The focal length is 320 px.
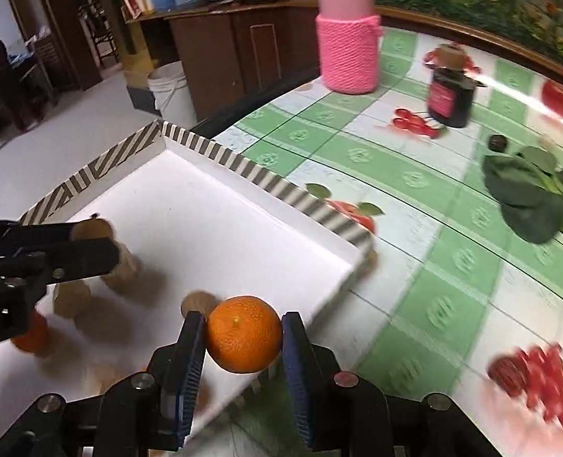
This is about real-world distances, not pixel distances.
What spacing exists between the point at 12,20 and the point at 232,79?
4.222 meters

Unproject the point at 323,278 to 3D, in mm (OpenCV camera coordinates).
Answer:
(27, 32, 200)

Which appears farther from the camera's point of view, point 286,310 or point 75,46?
point 75,46

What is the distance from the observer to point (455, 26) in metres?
0.784

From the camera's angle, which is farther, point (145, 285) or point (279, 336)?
point (145, 285)

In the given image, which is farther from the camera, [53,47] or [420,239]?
[53,47]

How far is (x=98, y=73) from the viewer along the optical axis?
9.642ft

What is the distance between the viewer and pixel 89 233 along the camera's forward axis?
0.140 m

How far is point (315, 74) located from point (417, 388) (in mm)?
413

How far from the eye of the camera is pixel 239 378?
0.159m

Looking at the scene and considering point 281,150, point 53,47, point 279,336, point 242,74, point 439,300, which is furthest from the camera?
point 53,47

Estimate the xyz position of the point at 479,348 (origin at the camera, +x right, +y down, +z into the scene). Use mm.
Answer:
(127, 72, 161)

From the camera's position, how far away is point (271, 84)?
1.307 ft

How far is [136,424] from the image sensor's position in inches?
2.16

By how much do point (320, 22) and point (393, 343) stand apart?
34.7 centimetres

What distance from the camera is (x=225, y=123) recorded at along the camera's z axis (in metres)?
0.334

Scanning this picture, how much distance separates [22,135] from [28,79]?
0.687m

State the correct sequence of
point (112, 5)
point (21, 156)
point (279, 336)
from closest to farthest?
point (279, 336)
point (112, 5)
point (21, 156)

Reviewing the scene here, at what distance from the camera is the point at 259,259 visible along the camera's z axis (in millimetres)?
211

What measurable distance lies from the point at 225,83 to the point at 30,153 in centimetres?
192.1

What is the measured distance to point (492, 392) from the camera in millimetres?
141

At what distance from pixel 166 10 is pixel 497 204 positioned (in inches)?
65.78

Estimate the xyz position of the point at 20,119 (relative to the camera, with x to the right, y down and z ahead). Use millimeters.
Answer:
(-2647, -1188, 2310)
